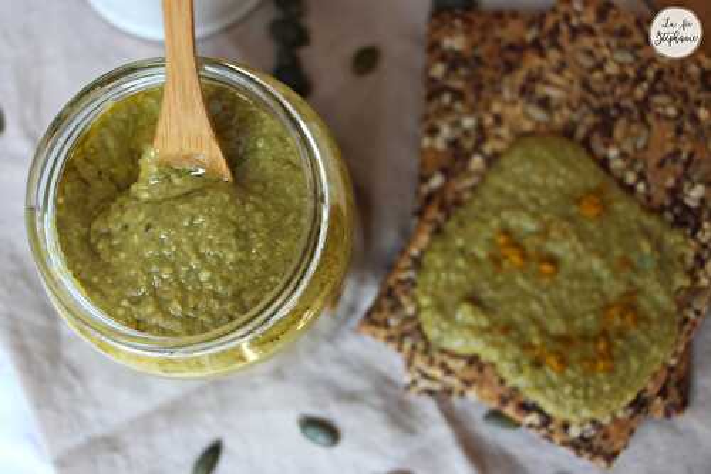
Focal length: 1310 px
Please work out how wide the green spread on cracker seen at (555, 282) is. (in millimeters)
It measures about 70 mm.

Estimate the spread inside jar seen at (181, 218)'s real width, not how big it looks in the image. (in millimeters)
Just about 64 mm.

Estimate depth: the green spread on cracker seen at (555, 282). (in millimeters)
Roughly 391 mm from the viewpoint.

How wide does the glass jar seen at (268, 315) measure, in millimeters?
Around 84 mm across.

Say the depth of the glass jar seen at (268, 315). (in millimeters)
Estimated at 324 mm.

